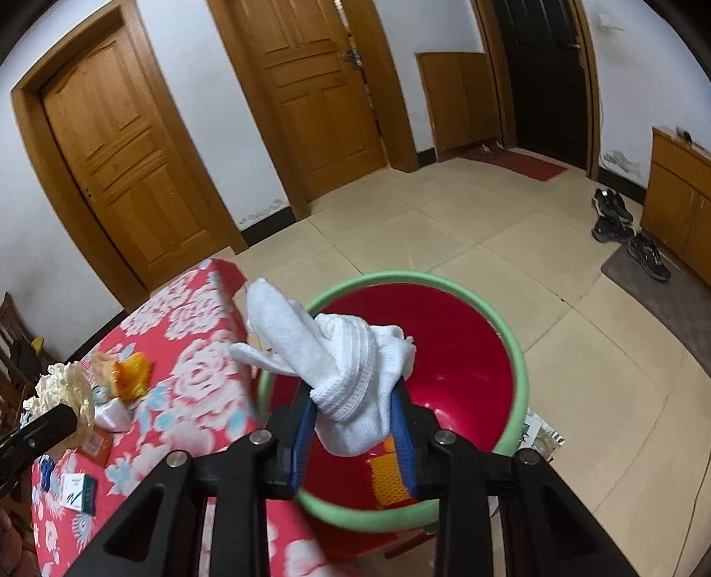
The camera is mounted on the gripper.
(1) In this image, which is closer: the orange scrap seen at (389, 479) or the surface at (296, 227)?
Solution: orange scrap seen at (389, 479)
